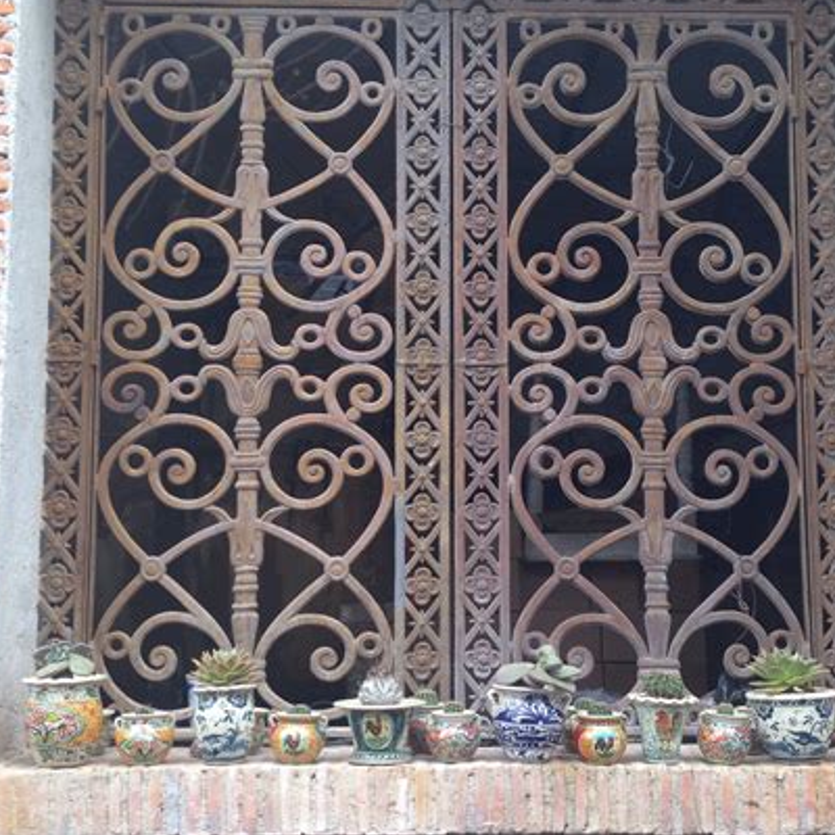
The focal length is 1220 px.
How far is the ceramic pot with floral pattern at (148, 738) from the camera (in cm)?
337.5
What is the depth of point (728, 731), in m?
3.428
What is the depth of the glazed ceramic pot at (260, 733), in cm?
361.5
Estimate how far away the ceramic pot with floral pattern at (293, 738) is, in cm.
340.6
